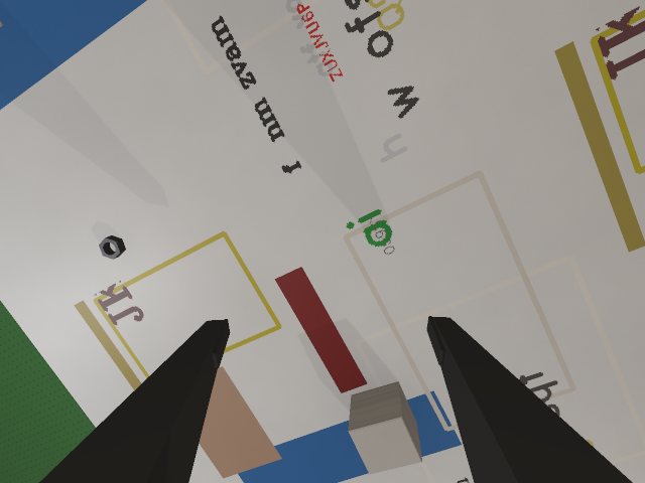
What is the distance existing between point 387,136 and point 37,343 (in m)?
0.217

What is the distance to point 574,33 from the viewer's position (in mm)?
140

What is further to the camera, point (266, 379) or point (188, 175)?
point (266, 379)

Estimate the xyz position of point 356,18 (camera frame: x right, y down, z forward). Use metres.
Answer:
(0.013, -0.086, 0.148)

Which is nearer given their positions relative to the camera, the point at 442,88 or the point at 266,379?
the point at 442,88

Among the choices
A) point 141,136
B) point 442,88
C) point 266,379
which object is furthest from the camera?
point 266,379

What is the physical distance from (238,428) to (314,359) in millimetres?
63

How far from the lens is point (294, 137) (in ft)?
0.536

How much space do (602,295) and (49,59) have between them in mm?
261

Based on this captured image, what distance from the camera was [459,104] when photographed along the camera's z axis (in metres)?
0.152

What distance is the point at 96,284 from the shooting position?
0.645 feet

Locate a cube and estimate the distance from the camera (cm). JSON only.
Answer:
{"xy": [384, 429], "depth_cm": 16.8}

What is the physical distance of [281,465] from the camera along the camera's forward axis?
21.4 cm

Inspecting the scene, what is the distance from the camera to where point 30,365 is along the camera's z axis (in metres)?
1.287

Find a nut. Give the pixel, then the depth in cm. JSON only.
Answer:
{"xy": [109, 251], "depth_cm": 18.8}

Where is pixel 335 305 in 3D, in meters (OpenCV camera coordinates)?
(0.006, 0.031, 0.183)

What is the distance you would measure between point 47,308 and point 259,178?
0.139 metres

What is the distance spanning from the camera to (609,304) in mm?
166

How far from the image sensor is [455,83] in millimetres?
150
